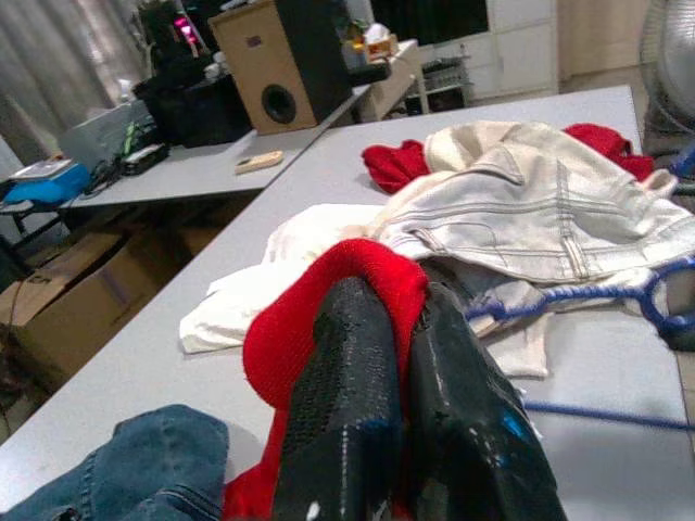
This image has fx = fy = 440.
(1) Need depth of the spot at (17, 299) from the camera.
Solution: 1.235 m
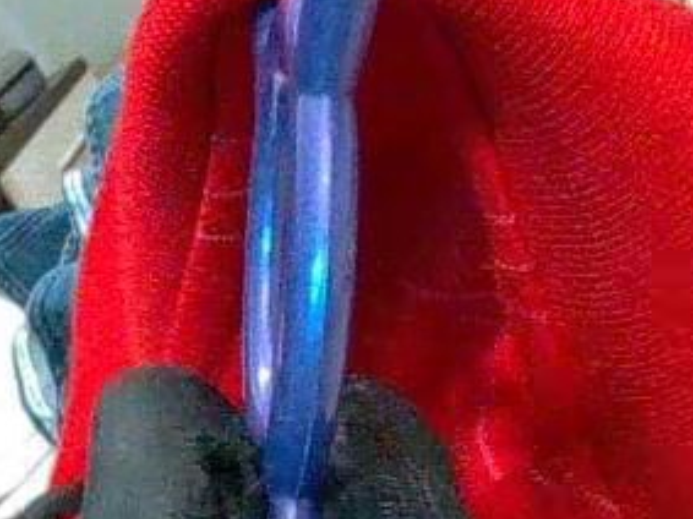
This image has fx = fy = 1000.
(2) Need depth of the spot at (187, 412) from the camera.
Solution: 0.075 m
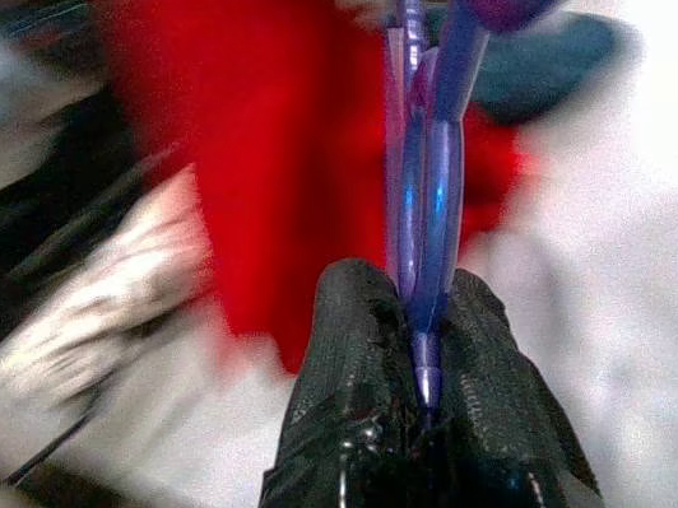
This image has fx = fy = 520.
(3) Need depth of the spot at (376, 425) from the camera.
Solution: 0.058 m
